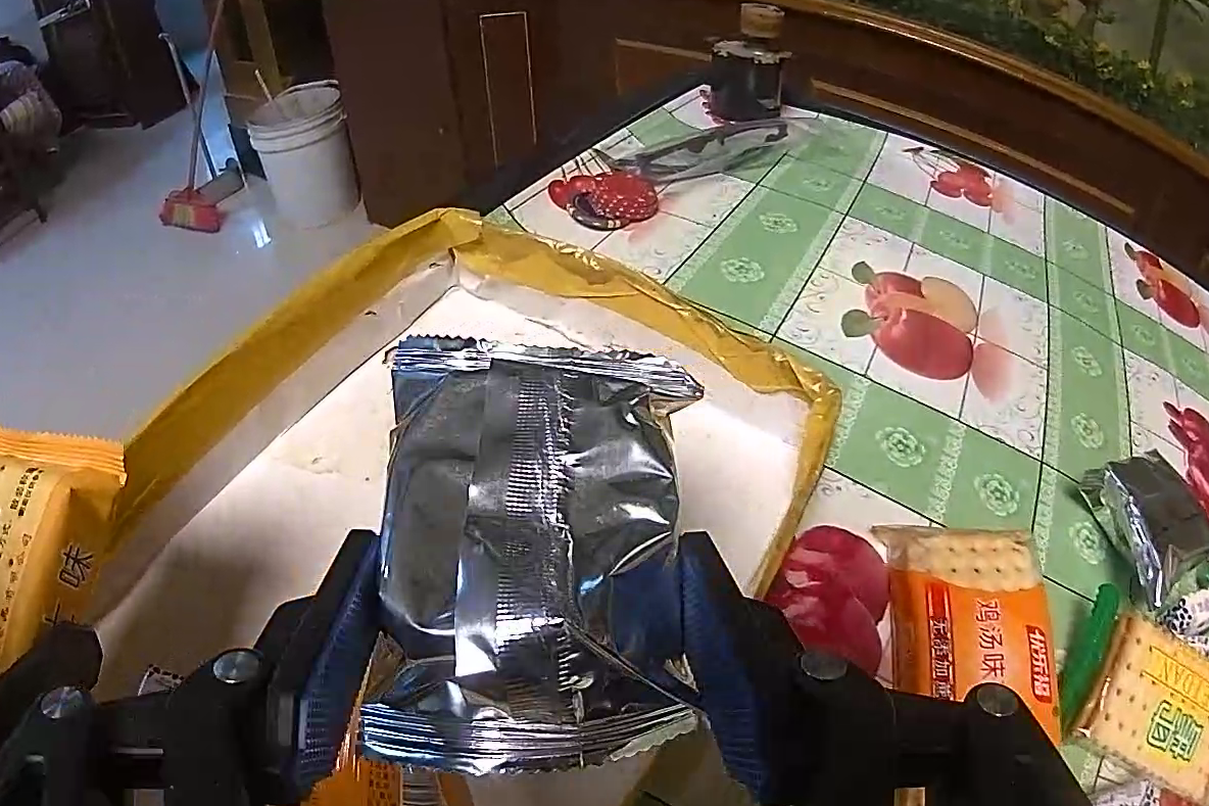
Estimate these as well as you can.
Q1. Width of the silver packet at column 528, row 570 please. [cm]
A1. I'd estimate 5.4 cm.

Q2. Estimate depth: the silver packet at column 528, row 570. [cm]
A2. Close to 10.5 cm.

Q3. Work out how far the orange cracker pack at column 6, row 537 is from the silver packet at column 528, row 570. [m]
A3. I'd say 0.124 m.

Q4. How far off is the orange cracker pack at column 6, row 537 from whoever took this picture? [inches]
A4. Maybe 4.3 in.

